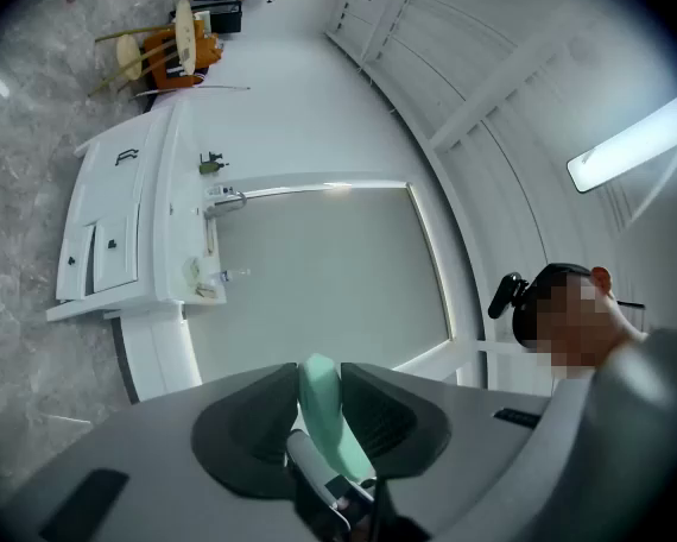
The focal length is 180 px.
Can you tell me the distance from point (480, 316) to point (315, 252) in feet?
5.33

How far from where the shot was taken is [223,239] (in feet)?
3.55

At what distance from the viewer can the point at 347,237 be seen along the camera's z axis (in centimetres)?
136.2

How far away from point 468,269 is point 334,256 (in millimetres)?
1264

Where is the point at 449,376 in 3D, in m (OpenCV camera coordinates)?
(1.004, 0.920, 1.338)

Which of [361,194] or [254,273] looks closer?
[254,273]

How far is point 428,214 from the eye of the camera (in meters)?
1.57

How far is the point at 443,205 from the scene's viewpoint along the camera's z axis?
1.57m

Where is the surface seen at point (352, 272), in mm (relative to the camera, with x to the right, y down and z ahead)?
(100, 13, 1311)

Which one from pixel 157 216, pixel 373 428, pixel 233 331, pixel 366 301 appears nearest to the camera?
pixel 373 428

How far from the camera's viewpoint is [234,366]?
37.09 inches

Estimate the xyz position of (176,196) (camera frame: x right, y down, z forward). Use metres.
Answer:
(-0.852, -0.408, 0.699)

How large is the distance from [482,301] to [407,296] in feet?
2.03

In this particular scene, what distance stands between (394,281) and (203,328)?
56.00 inches

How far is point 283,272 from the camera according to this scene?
1.16 metres

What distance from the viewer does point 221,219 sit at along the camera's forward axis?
3.618 ft

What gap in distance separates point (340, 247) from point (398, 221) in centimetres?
63.0

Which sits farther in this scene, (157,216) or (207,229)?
(207,229)

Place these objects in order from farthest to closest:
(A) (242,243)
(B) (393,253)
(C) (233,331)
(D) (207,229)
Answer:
(B) (393,253) → (A) (242,243) → (C) (233,331) → (D) (207,229)

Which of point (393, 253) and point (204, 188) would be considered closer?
point (204, 188)

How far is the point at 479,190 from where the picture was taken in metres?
1.33

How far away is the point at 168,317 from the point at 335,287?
1101mm

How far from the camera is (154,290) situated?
358 millimetres
